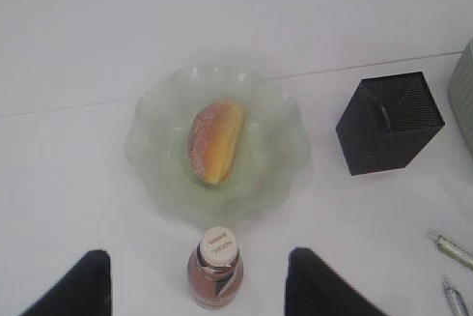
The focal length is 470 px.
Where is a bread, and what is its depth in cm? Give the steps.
Position in the image: (216, 140)
Endpoints: (202, 181), (225, 99)
Span in pixels = √((225 − 202)² + (181 − 99)²) = 85 px
Real span ≈ 11.0 cm
Depth = focal length × real span / span in pixels = 470 × 11.0 / 85 = 60.8 cm
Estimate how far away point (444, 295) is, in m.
0.53
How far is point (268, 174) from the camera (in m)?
0.59
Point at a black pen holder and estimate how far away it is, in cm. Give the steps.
Position in the image: (389, 124)
Endpoints: (338, 138), (437, 105)
Span in pixels = √((437 − 338)² + (138 − 105)²) = 104 px
Real span ≈ 12.4 cm
Depth = focal length × real span / span in pixels = 470 × 12.4 / 104 = 56.0 cm
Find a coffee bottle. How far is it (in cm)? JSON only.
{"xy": [216, 268], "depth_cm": 40.4}
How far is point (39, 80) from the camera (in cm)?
67.5
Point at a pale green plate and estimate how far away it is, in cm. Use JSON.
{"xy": [159, 136], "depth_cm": 60.5}
